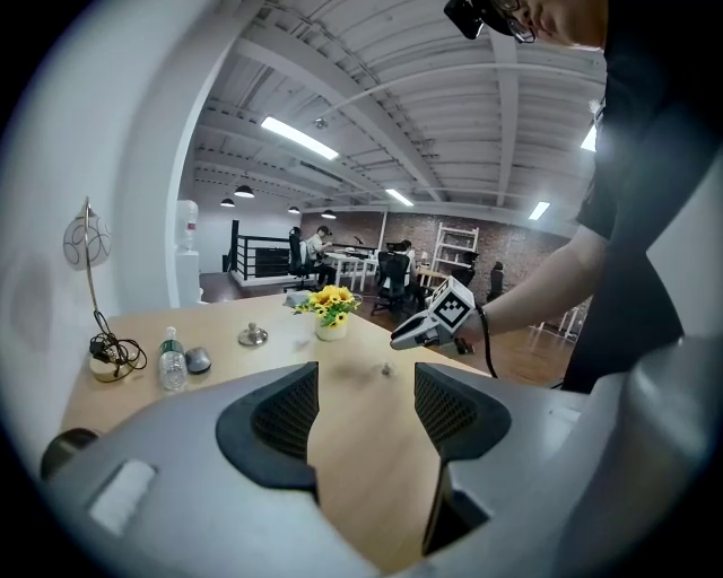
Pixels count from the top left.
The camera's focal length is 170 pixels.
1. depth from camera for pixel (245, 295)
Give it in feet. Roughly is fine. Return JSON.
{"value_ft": 8}
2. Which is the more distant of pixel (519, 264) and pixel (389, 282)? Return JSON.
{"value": "pixel (519, 264)"}
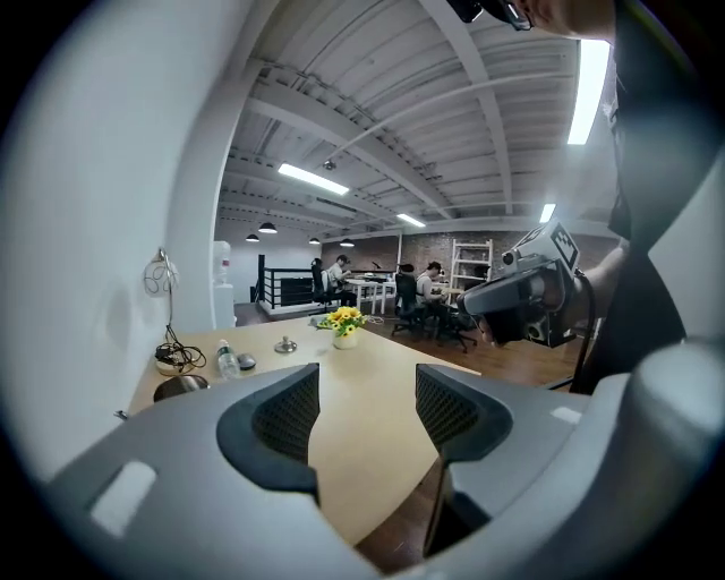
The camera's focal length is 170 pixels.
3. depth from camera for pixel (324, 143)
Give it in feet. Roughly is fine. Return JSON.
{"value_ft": 7}
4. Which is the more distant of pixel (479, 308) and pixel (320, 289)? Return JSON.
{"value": "pixel (320, 289)"}
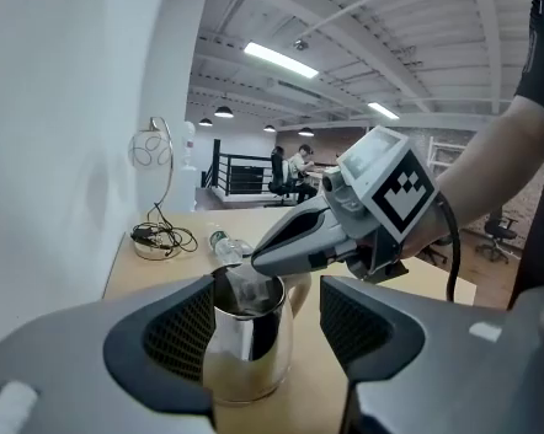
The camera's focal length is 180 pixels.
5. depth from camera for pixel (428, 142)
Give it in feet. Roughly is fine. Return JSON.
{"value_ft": 12}
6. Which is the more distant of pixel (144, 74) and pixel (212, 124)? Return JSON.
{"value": "pixel (212, 124)"}
